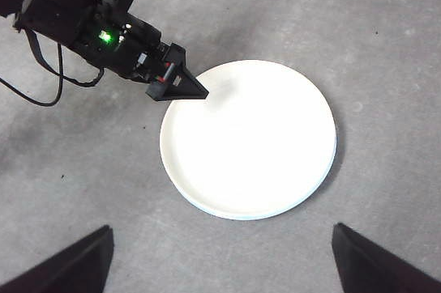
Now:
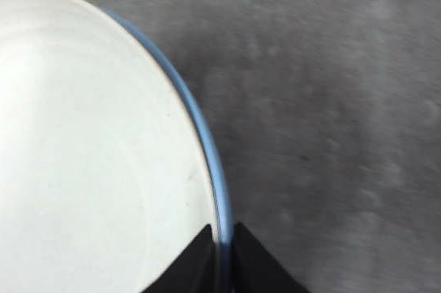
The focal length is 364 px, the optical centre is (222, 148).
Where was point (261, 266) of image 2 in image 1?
on the gripper
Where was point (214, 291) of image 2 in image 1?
on the gripper
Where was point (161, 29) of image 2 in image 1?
[228, 37]
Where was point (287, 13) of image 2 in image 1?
[301, 47]
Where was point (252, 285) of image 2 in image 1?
on the gripper
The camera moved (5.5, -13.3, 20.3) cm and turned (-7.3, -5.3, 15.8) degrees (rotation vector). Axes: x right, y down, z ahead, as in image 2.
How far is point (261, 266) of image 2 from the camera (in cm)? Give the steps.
Same point in image 1: it moves with the camera, so can't triangulate
Depth ~ 9.1 cm
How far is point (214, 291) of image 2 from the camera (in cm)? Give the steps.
Same point in image 1: it moves with the camera, so can't triangulate
Depth ~ 10.6 cm
